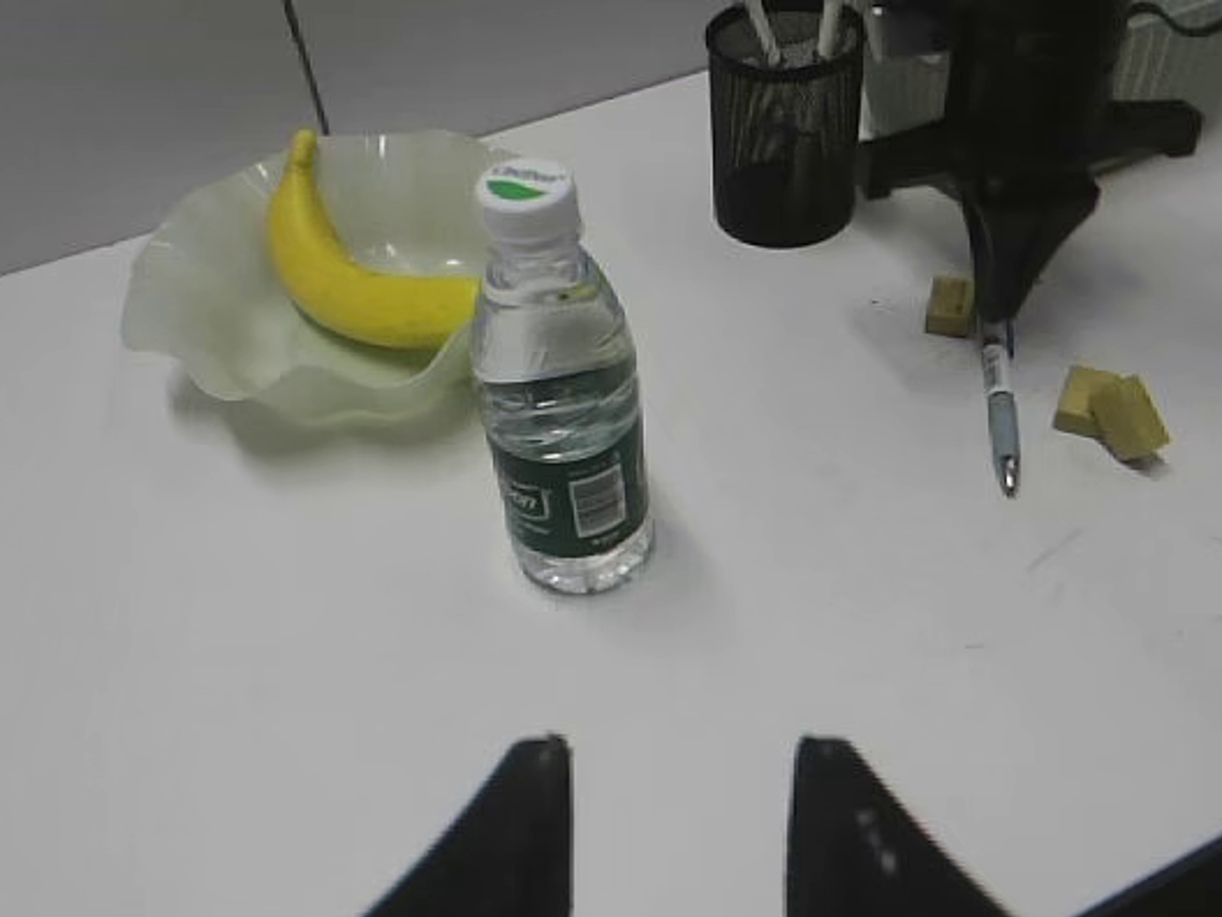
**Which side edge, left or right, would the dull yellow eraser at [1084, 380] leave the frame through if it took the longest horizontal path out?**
left

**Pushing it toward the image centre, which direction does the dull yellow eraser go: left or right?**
left

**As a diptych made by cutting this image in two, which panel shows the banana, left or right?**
left

